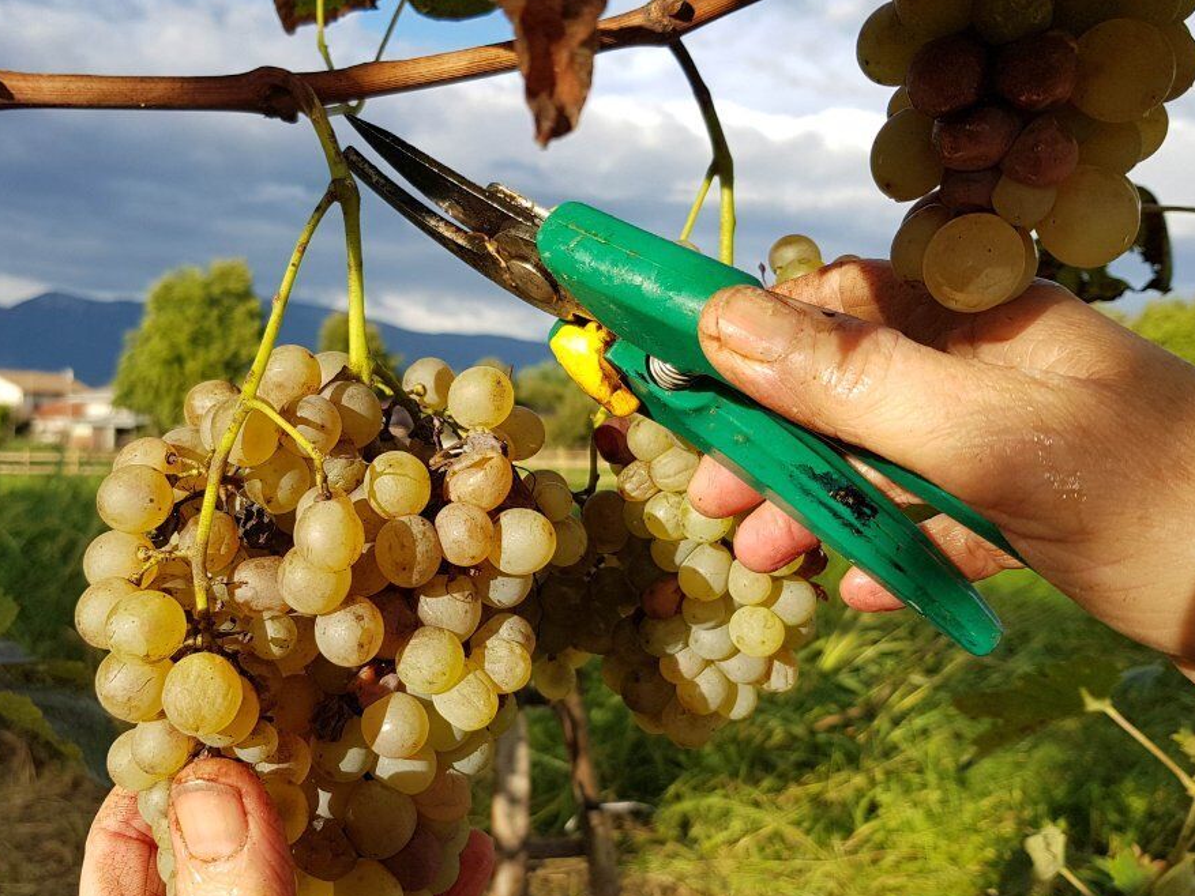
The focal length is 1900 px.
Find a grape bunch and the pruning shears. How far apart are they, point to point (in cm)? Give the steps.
Grape bunch: at (330, 624), depth ≈ 41.1 cm
Pruning shears: at (671, 371), depth ≈ 45.7 cm
Gap in the image plane ≈ 9.7 cm
Depth gap = 45.7 − 41.1 = 4.6 cm
Total distance = √(gap in the image plane² + depth gap²) = √(9.7² + 4.6²) = 10.7 cm
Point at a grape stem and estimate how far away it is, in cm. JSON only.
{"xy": [248, 395], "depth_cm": 40.0}
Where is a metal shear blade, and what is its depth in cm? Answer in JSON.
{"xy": [472, 214], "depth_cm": 47.1}
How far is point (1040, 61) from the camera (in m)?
0.400
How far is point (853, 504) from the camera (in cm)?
44.8
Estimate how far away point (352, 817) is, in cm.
43.7
